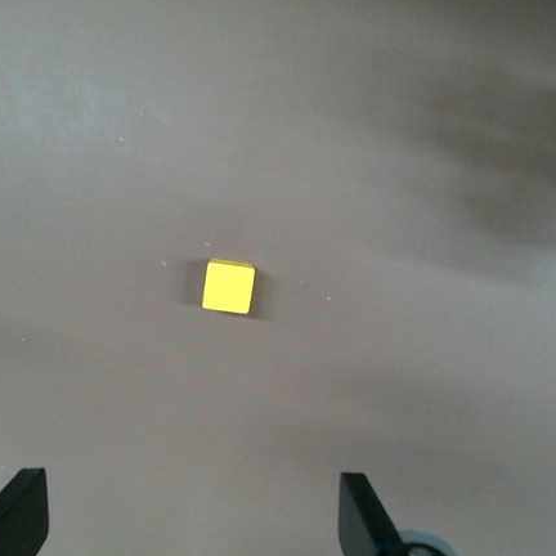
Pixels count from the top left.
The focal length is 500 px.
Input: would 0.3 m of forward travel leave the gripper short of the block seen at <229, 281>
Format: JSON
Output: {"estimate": true}
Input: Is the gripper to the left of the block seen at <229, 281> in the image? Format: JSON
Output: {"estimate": true}
